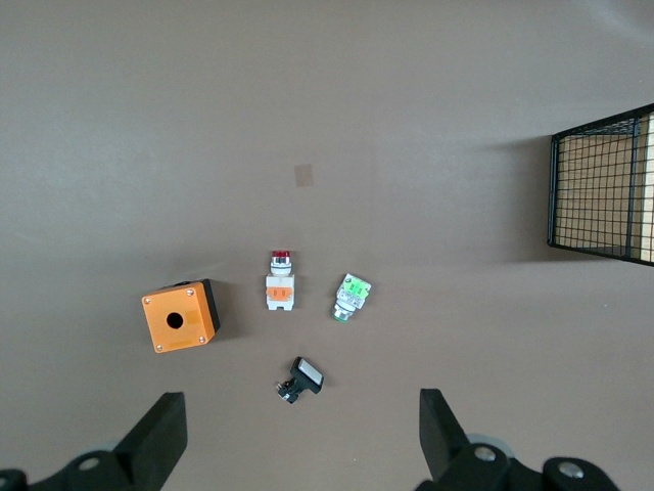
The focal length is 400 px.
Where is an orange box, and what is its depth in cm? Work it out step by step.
Location: (180, 311)
Edge pixels: (147, 322), (216, 309)
Apparent size = √((216 − 147)² + (322 − 309)²) = 70 px
Actual size ≈ 8.9 cm
Depth = focal length × actual size / apparent size = 400 × 8.9 / 70 = 50.9 cm
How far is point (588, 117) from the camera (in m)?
0.546
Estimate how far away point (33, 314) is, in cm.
57.2
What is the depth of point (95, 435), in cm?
59.6
